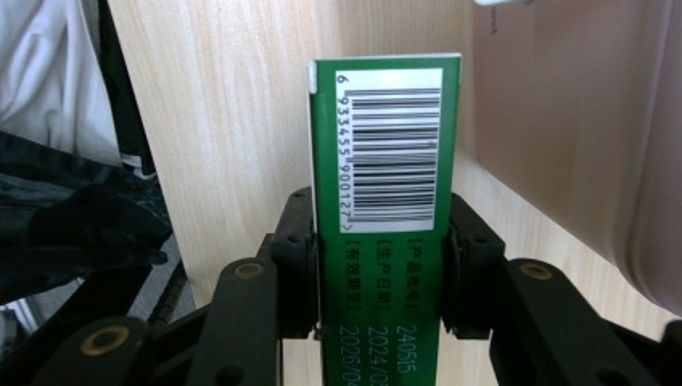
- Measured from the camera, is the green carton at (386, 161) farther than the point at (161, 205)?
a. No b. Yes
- a
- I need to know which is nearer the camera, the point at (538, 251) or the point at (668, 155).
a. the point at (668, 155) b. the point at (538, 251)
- a
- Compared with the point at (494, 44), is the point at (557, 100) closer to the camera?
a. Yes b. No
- a
